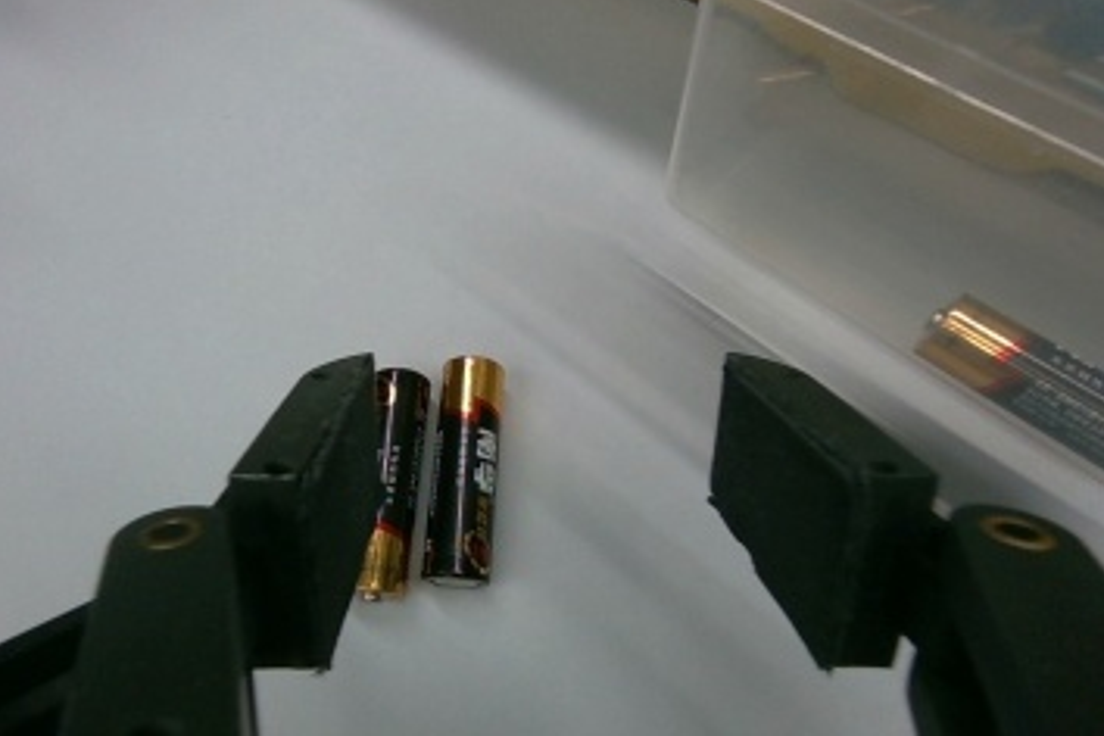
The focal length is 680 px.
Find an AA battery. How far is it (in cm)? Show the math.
Position in the image: (403, 385)
Endpoints: (385, 595), (405, 369)
Size in the image = √((405 − 385)² + (595 − 369)²) = 227 px
Real size ≈ 5.0 cm
Distance = focal length × real size ÷ size in the image = 680 × 5.0 ÷ 227 = 15.0 cm
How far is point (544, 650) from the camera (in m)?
0.138
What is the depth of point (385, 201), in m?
0.194
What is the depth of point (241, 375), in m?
0.172
